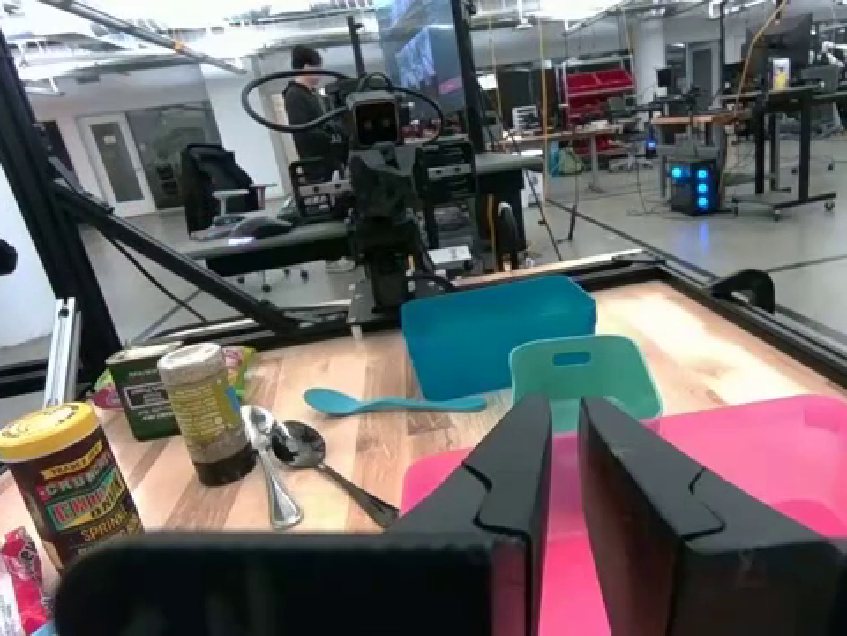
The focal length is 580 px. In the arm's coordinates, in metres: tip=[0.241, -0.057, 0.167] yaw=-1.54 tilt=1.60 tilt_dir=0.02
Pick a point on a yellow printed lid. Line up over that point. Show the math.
Yellow printed lid: pixel (50, 430)
Going straight down, the gripper lands: below the image
Gap right in the image ≈ -0.288 m
Gap up in the image ≈ 0.196 m
Image right, in the arm's axes = (cos(yaw), sin(yaw)) = (cos(-1.54), sin(-1.54)) = (0.031, -1.000)
Image up, in the arm's axes = (-sin(yaw), cos(yaw)) = (1.000, 0.031)
Move = gap right × image right + gap up × image up = -0.288 × (0.031, -1.000) + 0.196 × (1.000, 0.031) = (0.187, 0.294) m
Target = tip + move = (0.241, -0.057) + (0.187, 0.294) = (0.428, 0.237) m
Distance to move = √(0.187² + 0.294²) = 0.348 m
Lined up before moving (within 0.02 m)? 0.348 ≥ 0.02, so no
